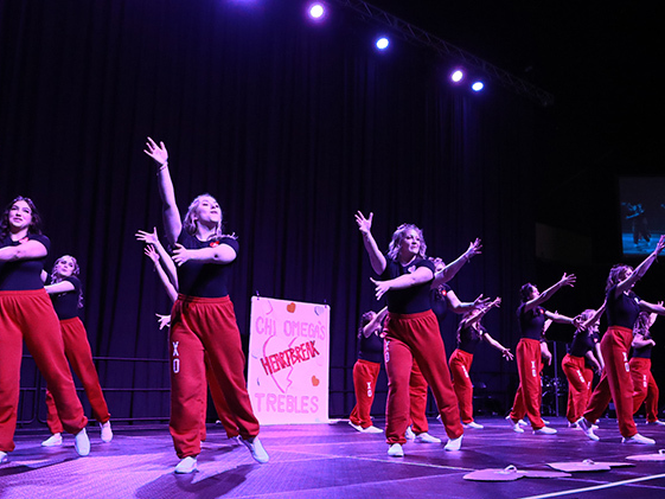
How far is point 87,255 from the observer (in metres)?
8.56

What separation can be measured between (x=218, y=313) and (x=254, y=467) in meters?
0.97

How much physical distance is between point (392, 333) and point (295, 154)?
6639 millimetres

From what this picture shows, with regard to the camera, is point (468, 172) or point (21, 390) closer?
point (21, 390)

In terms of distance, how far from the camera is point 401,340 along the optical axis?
186 inches

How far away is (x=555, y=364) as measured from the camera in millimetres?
12999

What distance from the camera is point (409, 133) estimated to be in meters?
12.7

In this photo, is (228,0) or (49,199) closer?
(49,199)

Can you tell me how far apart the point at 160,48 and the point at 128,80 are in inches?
30.6

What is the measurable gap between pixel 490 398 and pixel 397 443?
8.64m

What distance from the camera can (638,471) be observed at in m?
3.56

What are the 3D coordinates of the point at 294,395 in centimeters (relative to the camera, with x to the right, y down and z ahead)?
(-53, 206, 906)

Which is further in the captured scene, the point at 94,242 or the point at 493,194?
the point at 493,194

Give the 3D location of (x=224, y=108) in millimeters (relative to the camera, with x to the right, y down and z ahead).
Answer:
(-1691, -2222, 10152)

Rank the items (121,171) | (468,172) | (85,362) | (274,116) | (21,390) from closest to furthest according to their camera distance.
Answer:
(85,362)
(21,390)
(121,171)
(274,116)
(468,172)

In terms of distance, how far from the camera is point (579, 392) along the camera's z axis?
8249mm

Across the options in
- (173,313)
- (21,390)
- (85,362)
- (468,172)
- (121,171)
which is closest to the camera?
(173,313)

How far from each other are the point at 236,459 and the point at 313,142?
7570 millimetres

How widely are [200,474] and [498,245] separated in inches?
446

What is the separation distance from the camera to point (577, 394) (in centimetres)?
827

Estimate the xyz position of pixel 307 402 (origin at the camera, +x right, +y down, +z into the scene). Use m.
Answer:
(-0.35, 2.20, 9.21)

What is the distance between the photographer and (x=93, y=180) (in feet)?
28.8

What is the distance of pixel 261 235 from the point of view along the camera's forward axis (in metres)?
10.3
